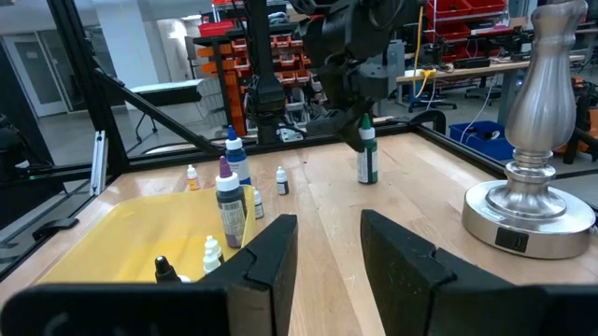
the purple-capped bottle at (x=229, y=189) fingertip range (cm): 25.7
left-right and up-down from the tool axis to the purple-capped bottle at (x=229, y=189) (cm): left: 9.4, then down: 8.9
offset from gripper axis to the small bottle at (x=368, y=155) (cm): right: 10.3, then down: 10.1
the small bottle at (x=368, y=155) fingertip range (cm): 41.6
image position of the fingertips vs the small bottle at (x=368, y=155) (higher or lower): lower
